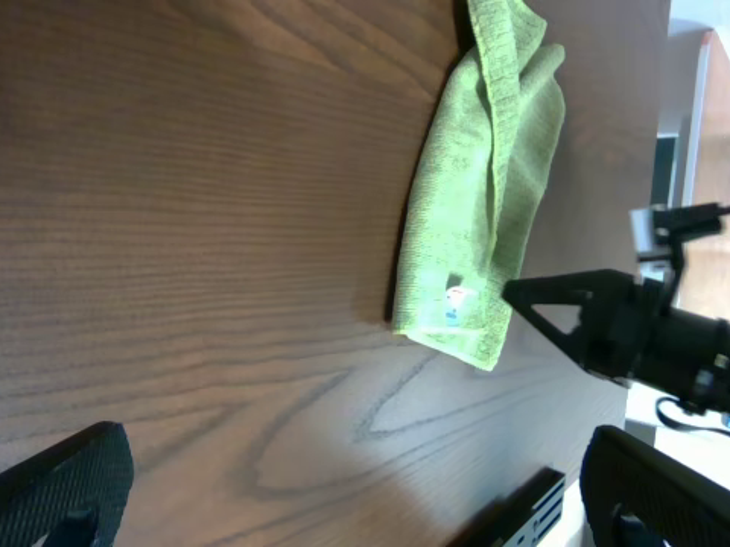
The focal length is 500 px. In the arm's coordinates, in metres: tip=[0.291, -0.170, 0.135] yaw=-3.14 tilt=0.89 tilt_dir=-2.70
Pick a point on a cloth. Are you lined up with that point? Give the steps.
Cloth: at (491, 142)
Where the gripper would land, going straight down: (68, 326)
Offset right in the image ≈ 0.302 m
Offset up in the image ≈ 0.104 m
Image right, in the arm's axes = (cos(yaw), sin(yaw)) = (cos(-3.14), sin(-3.14)) = (-1.000, -0.002)
Image up, in the arm's axes = (-sin(yaw), cos(yaw)) = (0.002, -1.000)
Move = offset right × image right + offset up × image up = 0.302 × (-1.000, -0.002) + 0.104 × (0.002, -1.000) = (-0.302, -0.105) m
Goal = tip + move = (0.291, -0.170) + (-0.302, -0.105) = (-0.011, -0.275) m
Distance to move = √((-0.302)² + (-0.105)²) = 0.320 m
Lined up (within 0.02 m)? 0.320 ≥ 0.02, so no
